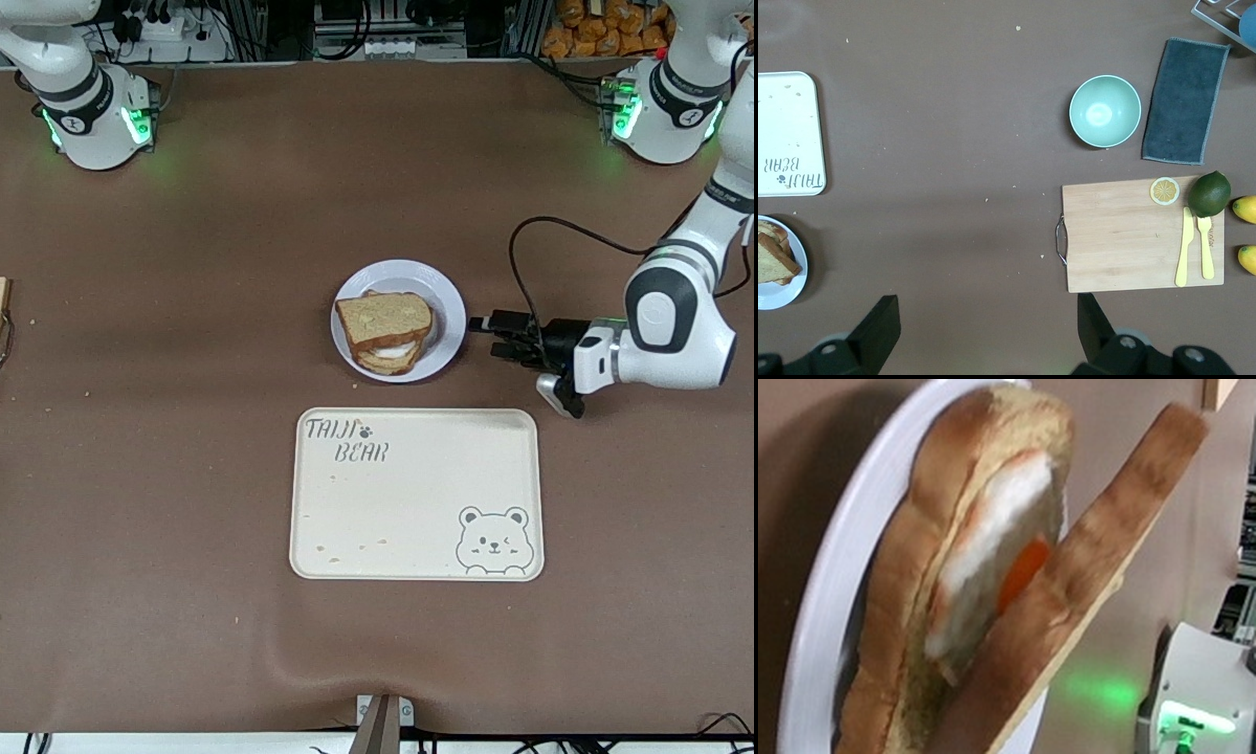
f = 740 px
The egg-topped slice at (950, 581) sits 23.6 cm from the camera.
Seen from the camera, pixel (1177, 594) lies at a depth of 92.0 cm.
From where the picture was taken, pixel (1167, 686) is about 84.5 cm away.
The straight-line distance between the egg-topped slice at (950, 581) and pixel (1162, 453) is 9.0 cm.
As the crow flies, pixel (983, 568) to pixel (1177, 594) is 70.7 cm.
